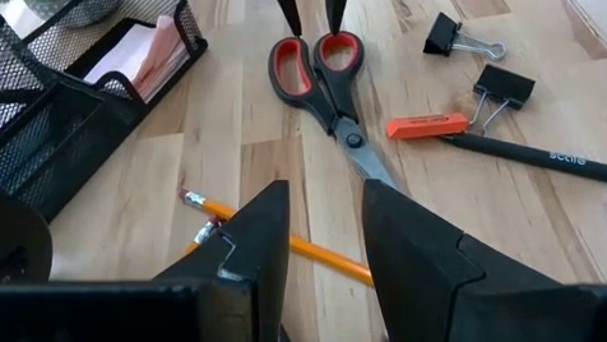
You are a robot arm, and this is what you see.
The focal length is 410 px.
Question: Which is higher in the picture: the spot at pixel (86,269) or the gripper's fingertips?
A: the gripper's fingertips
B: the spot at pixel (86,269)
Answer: A

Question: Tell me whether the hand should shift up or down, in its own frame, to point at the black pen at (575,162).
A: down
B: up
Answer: A

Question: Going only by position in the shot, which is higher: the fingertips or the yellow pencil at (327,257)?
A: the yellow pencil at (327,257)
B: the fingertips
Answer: B

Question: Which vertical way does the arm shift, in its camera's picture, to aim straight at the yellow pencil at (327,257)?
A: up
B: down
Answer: B

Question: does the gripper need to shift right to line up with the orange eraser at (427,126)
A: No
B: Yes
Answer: B

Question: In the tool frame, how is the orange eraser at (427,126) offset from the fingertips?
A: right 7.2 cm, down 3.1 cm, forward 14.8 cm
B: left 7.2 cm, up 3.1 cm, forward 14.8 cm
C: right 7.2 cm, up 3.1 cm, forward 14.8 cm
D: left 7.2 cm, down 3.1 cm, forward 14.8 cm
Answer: A

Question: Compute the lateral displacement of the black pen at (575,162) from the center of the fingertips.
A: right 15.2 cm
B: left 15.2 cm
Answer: A

